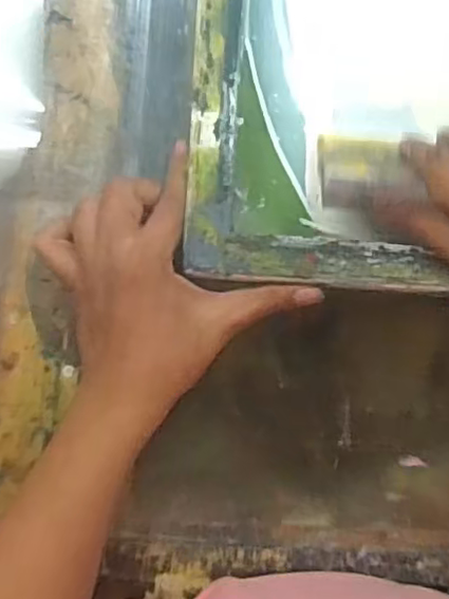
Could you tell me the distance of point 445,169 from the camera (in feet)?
1.117

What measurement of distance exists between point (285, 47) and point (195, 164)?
11.3 centimetres

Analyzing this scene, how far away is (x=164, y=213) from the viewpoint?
404mm

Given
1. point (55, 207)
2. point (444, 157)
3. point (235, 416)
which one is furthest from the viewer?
point (235, 416)

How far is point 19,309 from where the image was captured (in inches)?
17.63

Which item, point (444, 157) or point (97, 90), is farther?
point (97, 90)

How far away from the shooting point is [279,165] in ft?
1.418

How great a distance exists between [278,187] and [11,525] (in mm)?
248

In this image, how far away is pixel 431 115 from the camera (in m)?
0.428

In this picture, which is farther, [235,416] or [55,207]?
[235,416]

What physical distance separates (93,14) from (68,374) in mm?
240

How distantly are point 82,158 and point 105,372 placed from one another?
0.471 feet

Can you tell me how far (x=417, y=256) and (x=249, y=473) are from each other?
0.276 meters

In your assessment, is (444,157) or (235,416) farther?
(235,416)

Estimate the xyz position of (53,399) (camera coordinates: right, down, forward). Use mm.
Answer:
(-105, 61, 448)

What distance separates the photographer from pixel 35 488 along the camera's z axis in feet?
1.286

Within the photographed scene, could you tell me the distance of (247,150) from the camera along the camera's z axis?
0.434m

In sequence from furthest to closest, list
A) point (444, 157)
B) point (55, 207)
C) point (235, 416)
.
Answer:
point (235, 416) > point (55, 207) > point (444, 157)

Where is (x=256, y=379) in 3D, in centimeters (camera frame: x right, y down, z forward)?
(3.1, 6.9, 59.6)

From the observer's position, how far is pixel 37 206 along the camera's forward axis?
0.446m

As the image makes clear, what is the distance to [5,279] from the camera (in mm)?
447

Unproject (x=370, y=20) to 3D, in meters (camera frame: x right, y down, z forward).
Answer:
(0.102, -0.197, 0.433)

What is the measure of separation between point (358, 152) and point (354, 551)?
255mm
